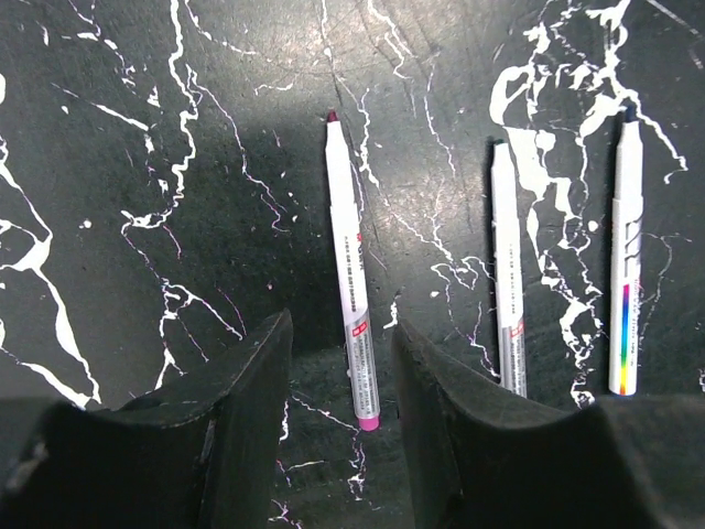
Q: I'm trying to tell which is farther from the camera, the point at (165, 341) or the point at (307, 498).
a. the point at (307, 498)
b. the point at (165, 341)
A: a
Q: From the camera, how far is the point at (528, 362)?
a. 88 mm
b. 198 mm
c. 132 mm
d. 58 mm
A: b
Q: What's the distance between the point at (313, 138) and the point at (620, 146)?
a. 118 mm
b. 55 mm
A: a
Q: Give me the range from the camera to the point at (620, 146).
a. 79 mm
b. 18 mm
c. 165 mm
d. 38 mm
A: c
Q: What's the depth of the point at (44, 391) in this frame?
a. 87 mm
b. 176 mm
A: b
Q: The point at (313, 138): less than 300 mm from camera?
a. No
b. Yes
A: b
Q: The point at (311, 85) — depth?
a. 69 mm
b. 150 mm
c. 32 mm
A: b
